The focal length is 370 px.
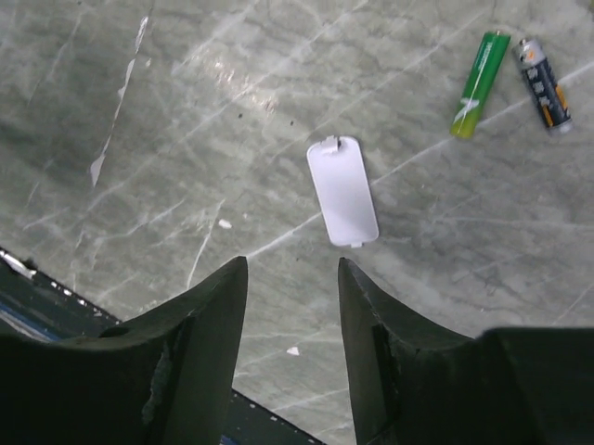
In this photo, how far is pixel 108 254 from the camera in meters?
0.257

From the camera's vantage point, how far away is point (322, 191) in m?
0.197

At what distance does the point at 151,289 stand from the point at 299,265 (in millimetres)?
116

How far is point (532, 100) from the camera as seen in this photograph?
160 millimetres

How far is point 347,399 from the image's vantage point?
272 millimetres

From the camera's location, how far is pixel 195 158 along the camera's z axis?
0.208m

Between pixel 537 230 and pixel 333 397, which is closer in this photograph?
pixel 537 230

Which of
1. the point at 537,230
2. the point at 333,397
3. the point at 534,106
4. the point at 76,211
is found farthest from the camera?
the point at 333,397

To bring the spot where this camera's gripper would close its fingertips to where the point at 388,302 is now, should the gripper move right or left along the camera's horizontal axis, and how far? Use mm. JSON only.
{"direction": "right", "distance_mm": 27}

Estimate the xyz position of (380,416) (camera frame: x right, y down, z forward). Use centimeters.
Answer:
(1.4, 3.7, 6.7)

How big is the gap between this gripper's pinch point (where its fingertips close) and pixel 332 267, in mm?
76

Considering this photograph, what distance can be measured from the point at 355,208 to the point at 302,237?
38mm

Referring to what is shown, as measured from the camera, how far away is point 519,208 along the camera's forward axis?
18.2 cm

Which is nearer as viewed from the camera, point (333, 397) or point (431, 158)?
point (431, 158)

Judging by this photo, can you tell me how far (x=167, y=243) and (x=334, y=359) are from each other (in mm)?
140

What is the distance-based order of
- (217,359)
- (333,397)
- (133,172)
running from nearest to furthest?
1. (217,359)
2. (133,172)
3. (333,397)

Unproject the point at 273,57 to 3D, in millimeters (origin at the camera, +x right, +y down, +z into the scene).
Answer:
(-15, -79, 174)

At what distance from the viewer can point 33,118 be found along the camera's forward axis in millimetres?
219

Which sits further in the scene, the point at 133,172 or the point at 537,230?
the point at 133,172

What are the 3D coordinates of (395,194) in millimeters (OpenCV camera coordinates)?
(48, -14, 193)

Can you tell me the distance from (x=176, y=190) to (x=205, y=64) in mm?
76

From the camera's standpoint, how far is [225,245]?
0.758 feet

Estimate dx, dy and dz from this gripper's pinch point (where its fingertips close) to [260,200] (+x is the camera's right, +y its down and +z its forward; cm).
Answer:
(-2.0, -3.0, 6.2)

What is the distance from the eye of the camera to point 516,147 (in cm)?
17.0

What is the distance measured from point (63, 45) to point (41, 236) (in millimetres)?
141

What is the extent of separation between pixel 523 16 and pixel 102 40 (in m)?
0.199

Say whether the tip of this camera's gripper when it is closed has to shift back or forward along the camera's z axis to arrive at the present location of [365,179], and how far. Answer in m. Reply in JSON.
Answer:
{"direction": "forward", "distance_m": 0.040}
